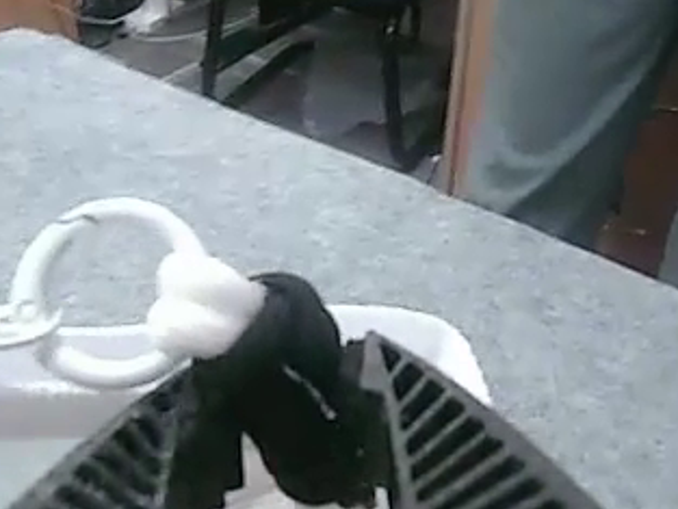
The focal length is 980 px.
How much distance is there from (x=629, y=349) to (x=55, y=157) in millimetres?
350

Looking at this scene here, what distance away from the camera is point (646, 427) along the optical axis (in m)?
0.438

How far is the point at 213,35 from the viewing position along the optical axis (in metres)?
1.840

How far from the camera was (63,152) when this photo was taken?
0.600m

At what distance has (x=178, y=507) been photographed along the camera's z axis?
0.338ft

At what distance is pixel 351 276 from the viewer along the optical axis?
0.513 m

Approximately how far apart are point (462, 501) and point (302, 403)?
31mm

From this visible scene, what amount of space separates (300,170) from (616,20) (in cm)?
36.1

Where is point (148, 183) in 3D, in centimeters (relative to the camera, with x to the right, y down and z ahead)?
(-11.1, -4.2, 57.5)

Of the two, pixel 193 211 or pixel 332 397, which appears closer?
pixel 332 397

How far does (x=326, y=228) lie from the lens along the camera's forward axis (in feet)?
1.782

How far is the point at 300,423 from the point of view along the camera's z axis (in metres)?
0.123

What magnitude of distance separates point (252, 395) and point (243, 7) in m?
2.089

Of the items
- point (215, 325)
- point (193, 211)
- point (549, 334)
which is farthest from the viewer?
point (193, 211)

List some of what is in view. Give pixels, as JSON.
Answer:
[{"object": "knotted white pull cord", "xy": [209, 308]}]

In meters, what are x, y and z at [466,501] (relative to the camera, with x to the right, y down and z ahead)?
(0.012, 0.024, 0.097)

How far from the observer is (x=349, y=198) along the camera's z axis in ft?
1.850

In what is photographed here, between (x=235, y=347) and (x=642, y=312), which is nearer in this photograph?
(x=235, y=347)
